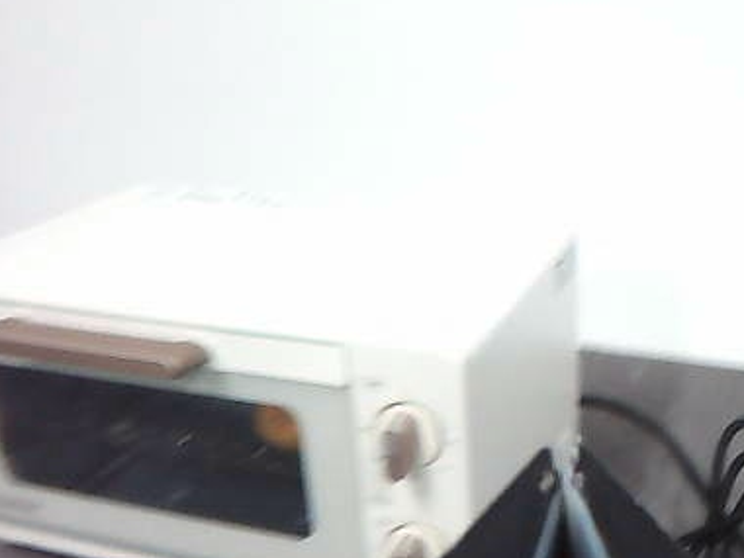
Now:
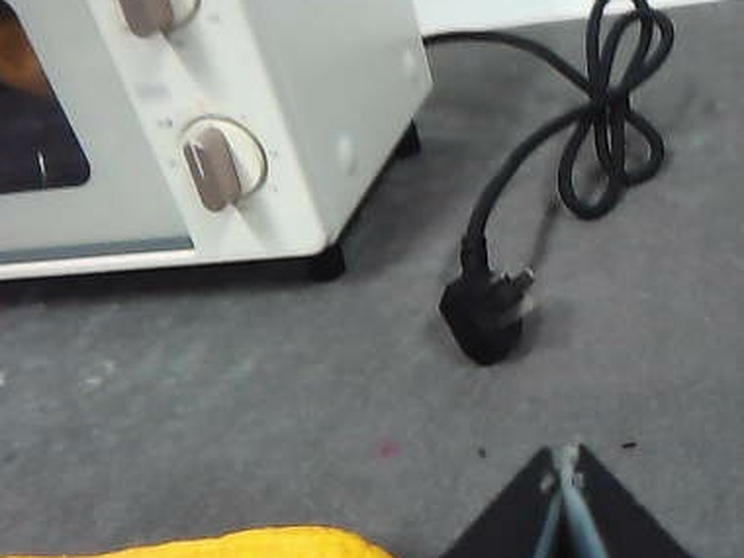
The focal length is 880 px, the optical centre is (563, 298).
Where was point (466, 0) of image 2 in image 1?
[610, 327]
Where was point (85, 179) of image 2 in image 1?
[306, 536]
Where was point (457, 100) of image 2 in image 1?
[589, 441]
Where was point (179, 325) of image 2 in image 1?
out of view
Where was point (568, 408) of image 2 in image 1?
out of view
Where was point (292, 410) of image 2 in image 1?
out of view
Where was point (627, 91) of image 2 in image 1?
[738, 520]
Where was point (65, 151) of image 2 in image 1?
[299, 514]
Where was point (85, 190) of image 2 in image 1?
[302, 543]
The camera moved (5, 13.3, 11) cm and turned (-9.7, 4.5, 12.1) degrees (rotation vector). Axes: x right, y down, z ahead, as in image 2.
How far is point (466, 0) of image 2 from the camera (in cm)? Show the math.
Match in image 1: (610, 327)
Lens distortion: small
Corrected for the turn = (610, 327) rotated by (9.7, -4.5, -12.1) degrees = (531, 175)
Shift in y = 175 - 0 = 175 px
Pixels from centre = 175 - 298 = -123 px
Depth = (focal length × move down - pixels from centre × move ahead) / shift = (880 × 13.3 - (-123) × 11) / 175 = (11704 - (-1353)) / 175 = 13057 / 175 = 74.6 cm
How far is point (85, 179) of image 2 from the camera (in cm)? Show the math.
Match in image 1: (306, 536)
Lens distortion: small
Corrected for the turn = (306, 536) rotated by (9.7, -4.5, -12.1) degrees = (280, 441)
Shift in y = 441 - 179 = 262 px
Pixels from centre = 441 - 298 = 143 px
Depth = (focal length × move down - pixels from centre × move ahead) / shift = (880 × 13.3 - 143 × 11) / 262 = (11704 - 1573) / 262 = 10131 / 262 = 38.7 cm
